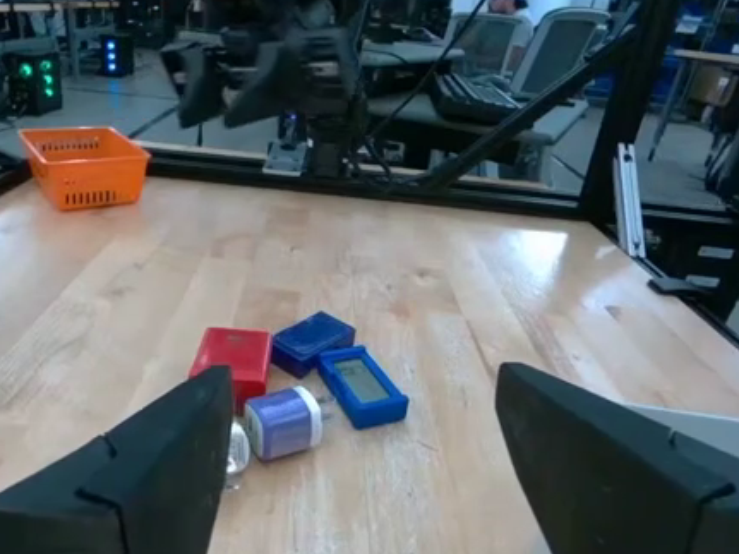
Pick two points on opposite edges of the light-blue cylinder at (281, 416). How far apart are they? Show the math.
Real span ≈ 3.5 cm
Endpoints: (275, 391), (292, 454)
Span in pixels = sqrt((292 - 275)^2 + (454 - 391)^2) = 65 px
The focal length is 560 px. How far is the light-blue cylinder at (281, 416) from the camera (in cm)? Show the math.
Distance from the camera = focal length * real span / span in pixels = 560 * 3.5 / 65 = 30.2 cm
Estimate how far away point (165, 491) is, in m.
0.07
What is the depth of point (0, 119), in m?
4.17
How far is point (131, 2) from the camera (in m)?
4.91
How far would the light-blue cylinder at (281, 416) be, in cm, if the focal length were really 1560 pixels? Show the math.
Distance from the camera = focal length * real span / span in pixels = 1560 * 3.5 / 65 = 84.0 cm
